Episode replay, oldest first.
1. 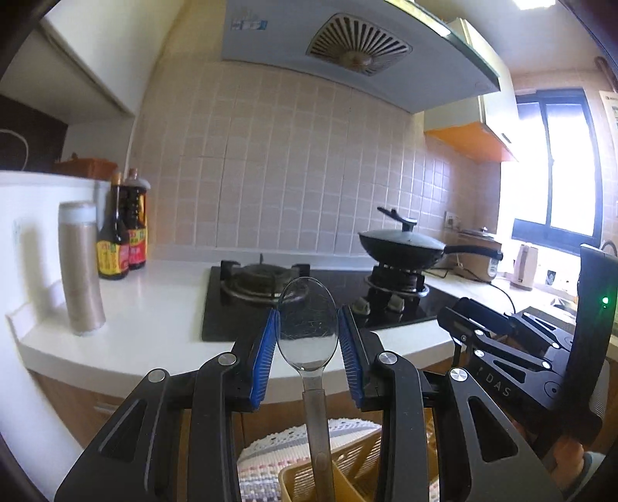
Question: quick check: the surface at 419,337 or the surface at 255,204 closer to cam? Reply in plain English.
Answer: Going with the surface at 419,337.

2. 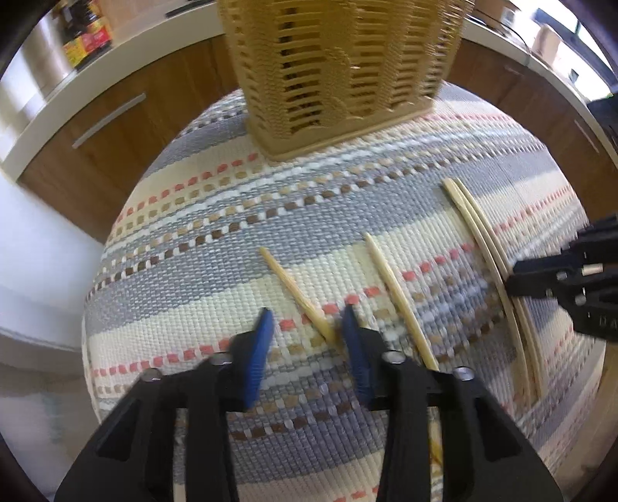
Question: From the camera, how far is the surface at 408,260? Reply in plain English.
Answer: It's roughly 0.14 m from the lens.

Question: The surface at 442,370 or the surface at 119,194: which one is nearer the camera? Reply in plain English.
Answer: Closer: the surface at 442,370

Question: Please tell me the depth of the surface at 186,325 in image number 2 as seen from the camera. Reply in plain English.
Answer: Roughly 0.13 m.

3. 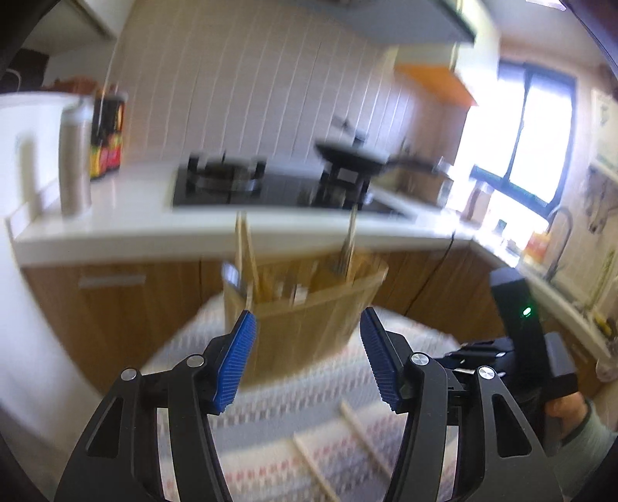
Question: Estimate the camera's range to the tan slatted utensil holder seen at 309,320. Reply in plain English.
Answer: 0.23 m, roughly.

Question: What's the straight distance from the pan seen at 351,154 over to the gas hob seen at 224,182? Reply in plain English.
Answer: Roughly 0.38 m in a straight line.

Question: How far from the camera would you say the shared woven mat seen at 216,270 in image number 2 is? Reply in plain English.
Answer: The shared woven mat seen at 216,270 in image number 2 sits about 0.14 m away.

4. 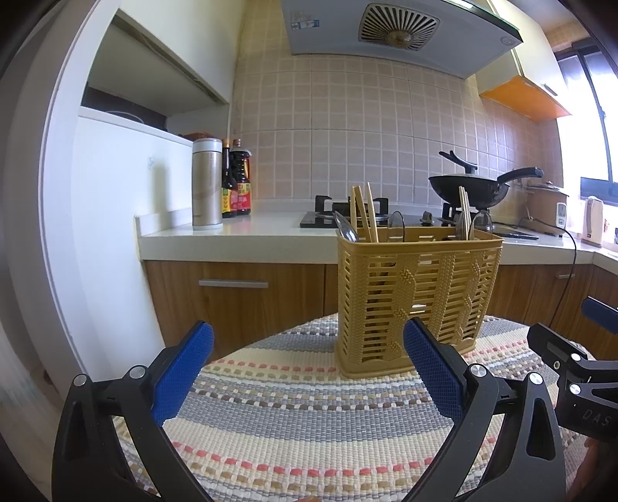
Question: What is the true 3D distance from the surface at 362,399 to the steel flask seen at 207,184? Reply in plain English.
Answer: It's about 0.48 m.

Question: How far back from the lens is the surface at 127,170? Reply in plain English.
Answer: 0.36 m from the camera.

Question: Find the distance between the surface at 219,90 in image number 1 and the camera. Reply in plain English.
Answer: The depth is 0.65 m.

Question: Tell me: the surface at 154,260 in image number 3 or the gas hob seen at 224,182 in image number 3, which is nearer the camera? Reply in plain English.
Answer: The surface at 154,260 in image number 3 is the nearer one.

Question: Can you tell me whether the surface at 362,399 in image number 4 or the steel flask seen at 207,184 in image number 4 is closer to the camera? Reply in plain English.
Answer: That would be the surface at 362,399 in image number 4.

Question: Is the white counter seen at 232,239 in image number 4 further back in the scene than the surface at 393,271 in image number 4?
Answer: Yes.

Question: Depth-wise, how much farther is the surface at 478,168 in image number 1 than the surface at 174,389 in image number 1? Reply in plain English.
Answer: It's 1.09 m farther away.

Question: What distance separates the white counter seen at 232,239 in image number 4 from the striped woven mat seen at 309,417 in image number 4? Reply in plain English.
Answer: My estimate is 0.32 m.

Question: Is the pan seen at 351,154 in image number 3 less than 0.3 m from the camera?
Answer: No.

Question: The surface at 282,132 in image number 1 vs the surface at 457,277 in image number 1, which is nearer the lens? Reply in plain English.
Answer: The surface at 282,132 in image number 1 is nearer the lens.

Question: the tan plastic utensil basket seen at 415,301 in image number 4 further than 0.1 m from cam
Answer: Yes.

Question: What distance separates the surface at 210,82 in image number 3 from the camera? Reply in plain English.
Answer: About 0.63 m.

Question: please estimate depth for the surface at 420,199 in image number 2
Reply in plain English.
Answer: Estimated at 0.15 m.

